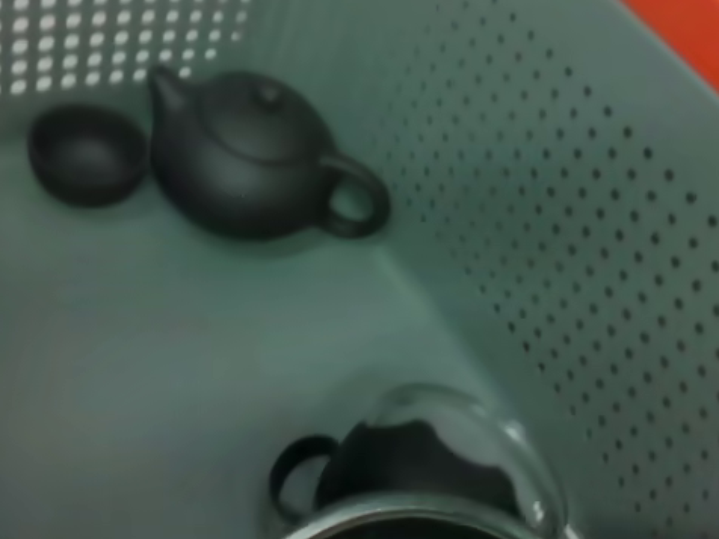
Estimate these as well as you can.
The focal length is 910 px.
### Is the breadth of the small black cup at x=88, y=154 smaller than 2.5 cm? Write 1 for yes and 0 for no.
0

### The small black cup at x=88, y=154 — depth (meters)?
0.382 m

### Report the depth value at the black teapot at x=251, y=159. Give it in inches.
14.6 in

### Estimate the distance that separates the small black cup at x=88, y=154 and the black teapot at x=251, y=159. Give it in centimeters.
7.0 cm

